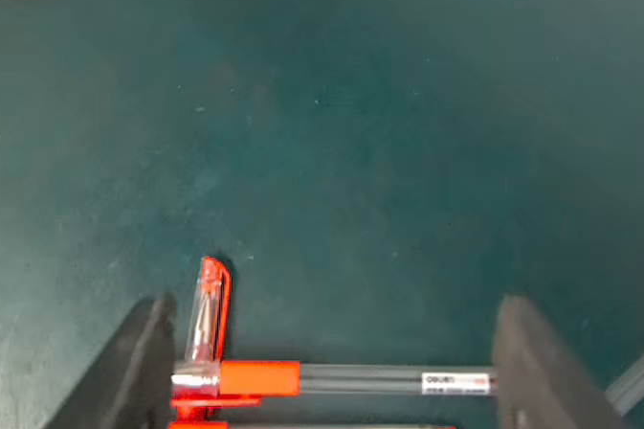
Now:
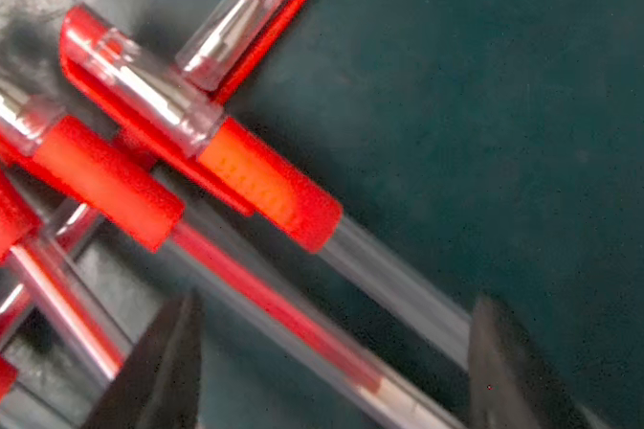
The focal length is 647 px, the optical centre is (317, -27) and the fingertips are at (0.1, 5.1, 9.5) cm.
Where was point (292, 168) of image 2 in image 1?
[265, 362]
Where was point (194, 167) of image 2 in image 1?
[219, 398]
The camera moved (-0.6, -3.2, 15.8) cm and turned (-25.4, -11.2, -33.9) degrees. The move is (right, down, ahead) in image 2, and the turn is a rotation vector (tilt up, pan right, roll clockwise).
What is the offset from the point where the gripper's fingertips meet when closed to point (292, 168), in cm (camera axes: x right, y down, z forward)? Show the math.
Same point in image 1: (265, 362)
Lens distortion: small, but non-square pixels can throw off triangulation
Depth by eye ≈ 13.6 cm
Right of the camera ≈ -0.5 cm
Down from the camera ≈ 3.8 cm
From the fingertips = (right, down, depth) - fingertips = (-0.5, 3.8, 13.6) - (0.1, 5.1, 9.5) = (-0.6, -1.3, 4.1) cm
If I closed now, would that point be between the fingertips? no
